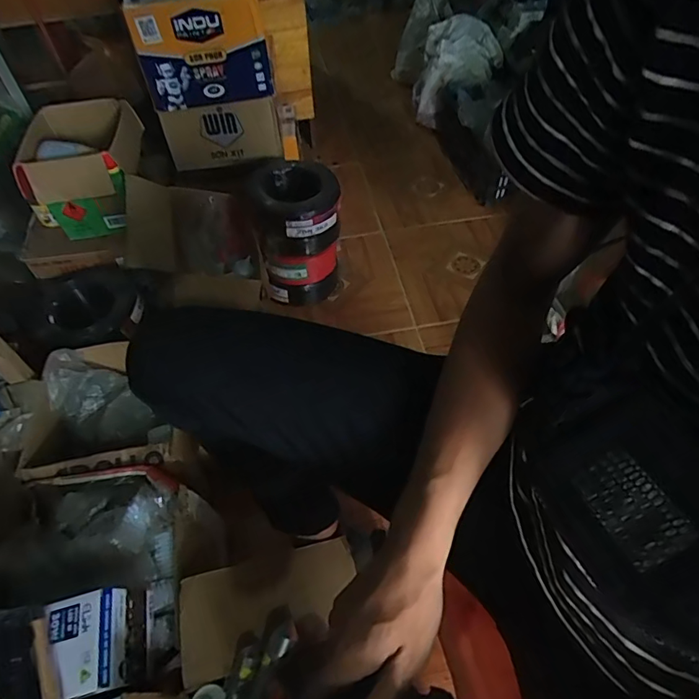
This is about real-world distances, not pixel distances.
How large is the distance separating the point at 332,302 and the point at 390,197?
1.497 ft

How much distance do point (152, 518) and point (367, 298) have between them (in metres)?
0.800

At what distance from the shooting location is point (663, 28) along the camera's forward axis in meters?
0.202

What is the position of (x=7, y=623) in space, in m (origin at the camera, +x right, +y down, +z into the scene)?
(-0.378, 0.302, 0.534)

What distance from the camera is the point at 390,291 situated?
4.475 feet

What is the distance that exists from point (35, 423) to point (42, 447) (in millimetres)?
44

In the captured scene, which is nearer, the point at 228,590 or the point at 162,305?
the point at 228,590

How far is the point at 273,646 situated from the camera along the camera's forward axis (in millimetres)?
598

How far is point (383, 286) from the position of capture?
1.386 meters

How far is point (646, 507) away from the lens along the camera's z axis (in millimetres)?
218

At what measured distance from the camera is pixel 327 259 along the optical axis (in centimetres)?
124.7

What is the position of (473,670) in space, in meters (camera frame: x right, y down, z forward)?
(0.113, 0.292, 0.440)

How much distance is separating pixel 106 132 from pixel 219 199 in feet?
1.152

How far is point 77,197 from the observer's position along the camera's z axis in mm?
1075

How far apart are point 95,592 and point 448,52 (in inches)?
68.43

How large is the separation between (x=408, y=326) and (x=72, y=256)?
2.771 ft

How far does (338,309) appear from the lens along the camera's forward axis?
1296mm

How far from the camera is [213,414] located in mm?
487

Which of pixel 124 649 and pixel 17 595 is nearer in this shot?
pixel 124 649

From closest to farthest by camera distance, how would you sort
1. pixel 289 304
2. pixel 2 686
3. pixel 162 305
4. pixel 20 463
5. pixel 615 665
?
1. pixel 615 665
2. pixel 2 686
3. pixel 20 463
4. pixel 162 305
5. pixel 289 304

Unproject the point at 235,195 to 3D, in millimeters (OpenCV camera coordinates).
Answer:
(-279, -377, 1186)

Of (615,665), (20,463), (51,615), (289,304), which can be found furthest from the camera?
(289,304)
